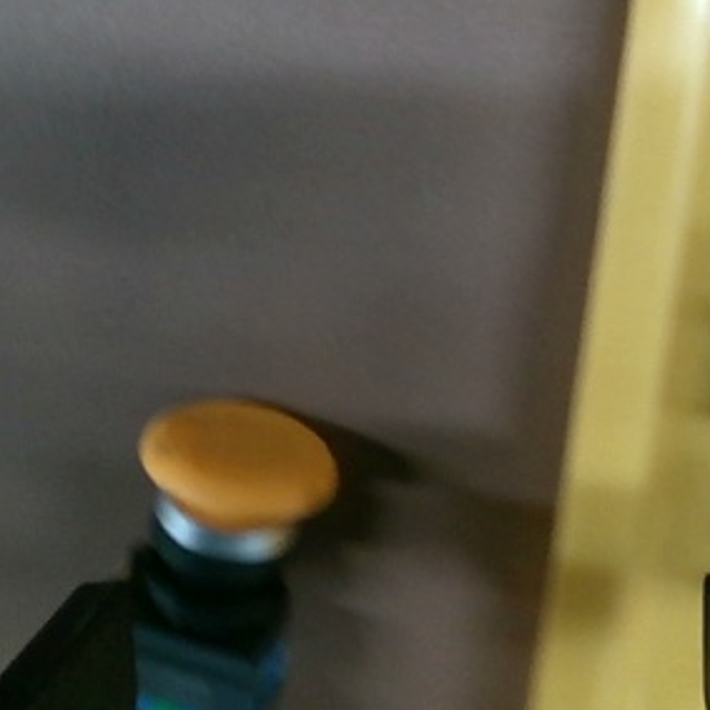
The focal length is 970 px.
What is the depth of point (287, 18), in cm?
19.7
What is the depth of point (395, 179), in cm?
20.1
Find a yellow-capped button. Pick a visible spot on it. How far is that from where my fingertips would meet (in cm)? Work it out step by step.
Where the fingertips would meet: at (418, 595), depth ~ 16.4 cm
Yellow-capped button: at (239, 465), depth ~ 19.1 cm
Ahead = object depth - fingertip depth = 19.1 - 16.4 = 2.7 cm
Right of the fingertips ~ -3.7 cm
Down from the fingertips ~ -1.6 cm
Distance = sqrt(ahead**2 + right**2 + down**2) = sqrt(2.7**2 + (-3.7)**2 + (-1.6)**2) = 4.9 cm
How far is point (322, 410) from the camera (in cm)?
21.1
